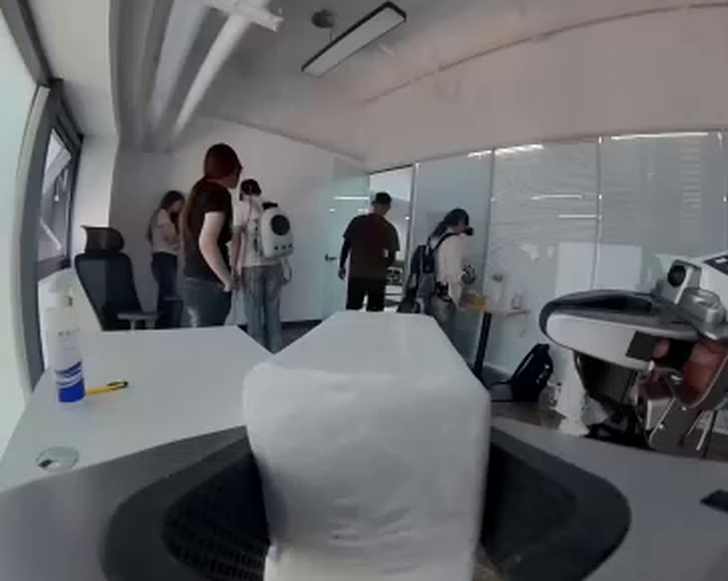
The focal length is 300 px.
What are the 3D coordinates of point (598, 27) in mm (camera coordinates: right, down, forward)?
(2356, -2640, 1922)

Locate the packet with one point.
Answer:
(369, 445)

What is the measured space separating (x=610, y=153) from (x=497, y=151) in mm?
1229

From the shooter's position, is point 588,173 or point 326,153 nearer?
point 588,173

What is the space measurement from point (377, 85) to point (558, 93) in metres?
2.50

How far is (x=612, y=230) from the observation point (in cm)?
217.5

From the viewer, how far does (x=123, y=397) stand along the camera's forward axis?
1.743 ft

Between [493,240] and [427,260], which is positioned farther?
[493,240]

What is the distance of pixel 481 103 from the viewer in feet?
10.03

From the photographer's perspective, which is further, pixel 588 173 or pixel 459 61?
pixel 459 61

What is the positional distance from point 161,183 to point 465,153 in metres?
3.53

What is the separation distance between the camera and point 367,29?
192.0 cm

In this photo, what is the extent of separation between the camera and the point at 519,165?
9.383 ft

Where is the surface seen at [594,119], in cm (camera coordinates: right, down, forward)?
(217.2, -159.7, 217.0)

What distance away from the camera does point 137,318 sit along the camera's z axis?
4.991ft

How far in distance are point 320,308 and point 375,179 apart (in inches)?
87.51

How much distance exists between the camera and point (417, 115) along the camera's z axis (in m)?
3.78

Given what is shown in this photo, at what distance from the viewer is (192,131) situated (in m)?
2.95
